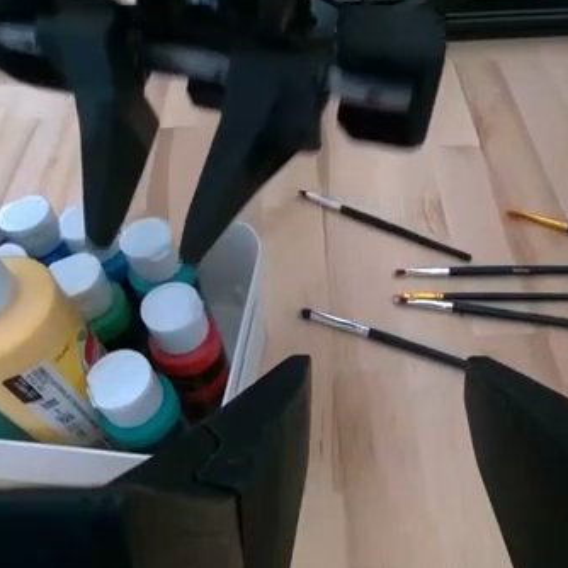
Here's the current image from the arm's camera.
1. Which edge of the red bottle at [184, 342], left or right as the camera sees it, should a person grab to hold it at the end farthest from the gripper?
left
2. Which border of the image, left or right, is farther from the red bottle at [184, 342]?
right
